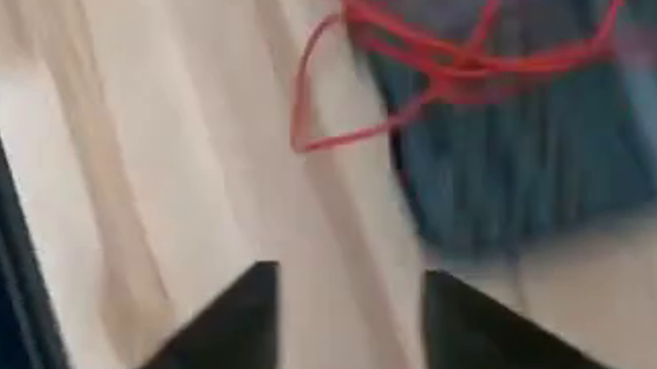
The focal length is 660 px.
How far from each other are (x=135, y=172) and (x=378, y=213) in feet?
0.329

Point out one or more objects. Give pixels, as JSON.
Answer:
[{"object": "reddish-orange cord", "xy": [498, 64]}]

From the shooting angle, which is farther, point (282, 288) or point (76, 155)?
point (76, 155)

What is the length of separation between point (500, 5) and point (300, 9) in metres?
0.073

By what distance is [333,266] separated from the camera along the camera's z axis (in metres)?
0.235

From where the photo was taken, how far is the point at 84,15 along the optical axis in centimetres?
26.6

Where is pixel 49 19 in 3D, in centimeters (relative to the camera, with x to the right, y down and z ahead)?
(-11.8, -7.0, 27.2)

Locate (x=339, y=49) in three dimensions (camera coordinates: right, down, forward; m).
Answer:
(0.004, -0.047, 0.231)

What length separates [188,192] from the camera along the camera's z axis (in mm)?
253

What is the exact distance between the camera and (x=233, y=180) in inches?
9.70

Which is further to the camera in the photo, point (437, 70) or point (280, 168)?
point (280, 168)

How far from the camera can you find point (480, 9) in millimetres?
198

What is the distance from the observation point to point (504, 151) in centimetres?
19.7

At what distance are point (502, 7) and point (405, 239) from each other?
8.1 cm

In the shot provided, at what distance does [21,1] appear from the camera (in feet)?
0.907

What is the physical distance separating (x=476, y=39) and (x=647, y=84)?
48mm

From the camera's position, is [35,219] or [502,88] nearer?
[502,88]

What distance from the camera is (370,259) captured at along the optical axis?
0.230m
